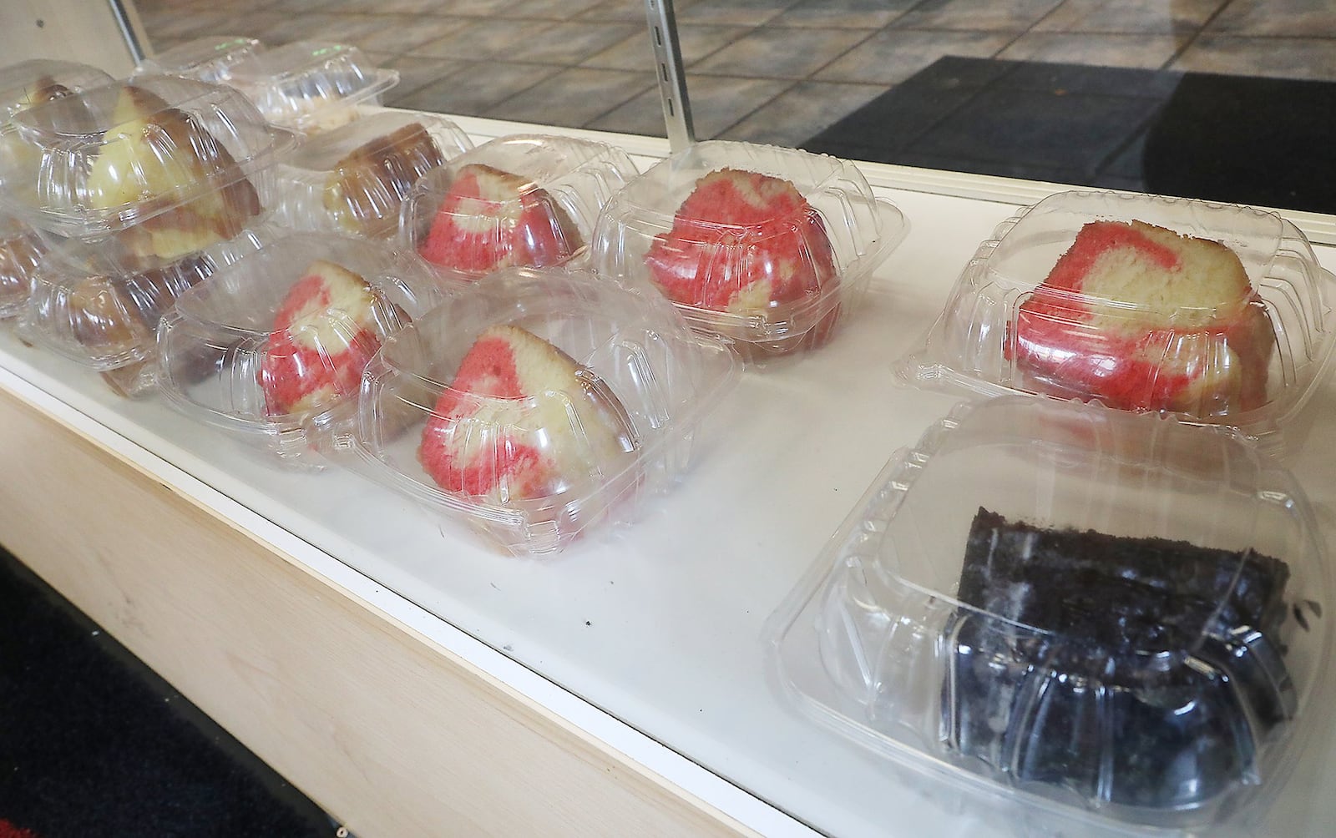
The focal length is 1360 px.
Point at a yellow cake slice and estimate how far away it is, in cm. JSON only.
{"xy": [167, 180], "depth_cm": 67.5}
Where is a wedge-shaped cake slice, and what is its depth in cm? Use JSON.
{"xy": [1146, 325], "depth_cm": 48.6}
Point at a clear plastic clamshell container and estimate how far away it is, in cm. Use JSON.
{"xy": [538, 405], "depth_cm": 51.3}
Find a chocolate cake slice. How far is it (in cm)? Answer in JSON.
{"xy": [1115, 663], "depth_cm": 38.6}
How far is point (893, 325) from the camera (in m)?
0.597
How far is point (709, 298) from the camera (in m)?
0.578
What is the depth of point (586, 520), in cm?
51.5
